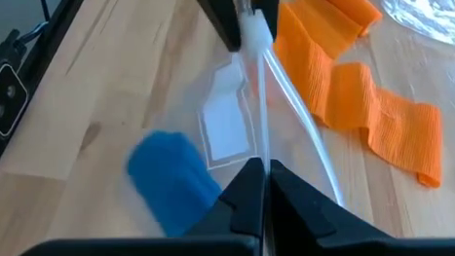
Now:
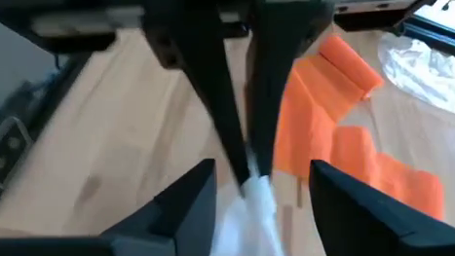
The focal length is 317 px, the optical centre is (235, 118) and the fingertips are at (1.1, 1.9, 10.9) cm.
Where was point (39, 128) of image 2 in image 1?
[35, 81]
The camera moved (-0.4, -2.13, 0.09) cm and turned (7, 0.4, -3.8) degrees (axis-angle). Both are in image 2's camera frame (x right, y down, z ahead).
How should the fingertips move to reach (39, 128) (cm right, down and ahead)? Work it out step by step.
In image 1: (35, 81)
Lens distortion: small, but there's too little parallax to triangulate reliably
Estimated depth ≈ 27.8 cm
Right of the camera ≈ -17.4 cm
Down from the camera ≈ 1.0 cm
From the fingertips = (right, down, depth) − fingertips = (-17.4, 1.0, 27.8) − (1.1, 1.9, 10.9) = (-18.5, -0.9, 16.9) cm
Between the fingers? no
